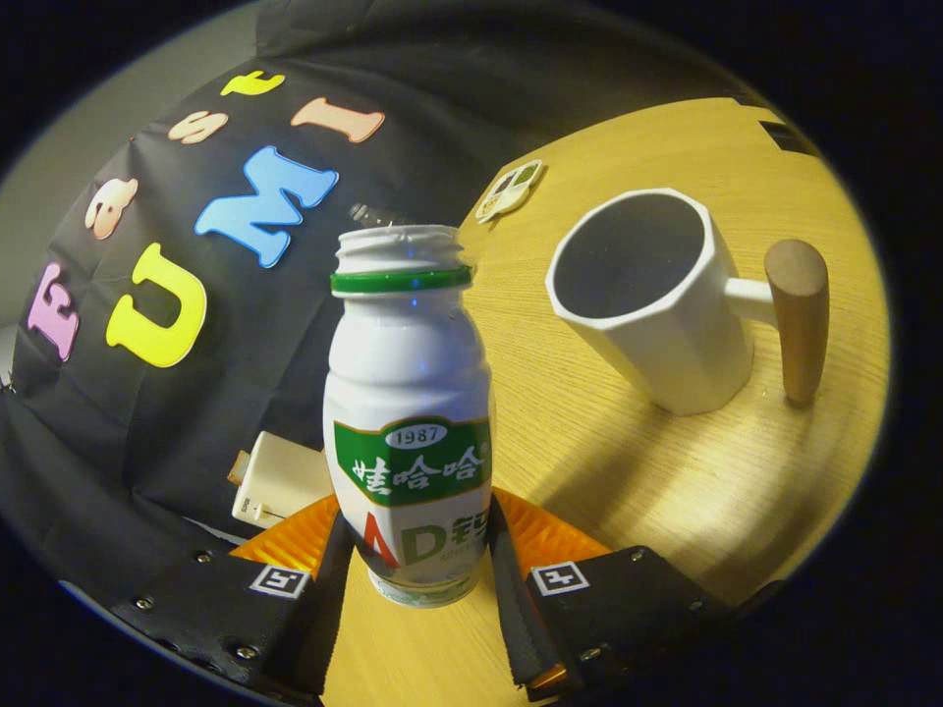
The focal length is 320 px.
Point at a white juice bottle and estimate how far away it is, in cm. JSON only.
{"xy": [410, 413], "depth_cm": 8.0}
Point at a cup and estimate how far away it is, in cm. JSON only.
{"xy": [649, 293], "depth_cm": 14.5}
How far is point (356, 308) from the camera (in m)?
0.083
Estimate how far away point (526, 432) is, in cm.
23.3
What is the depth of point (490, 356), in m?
0.327
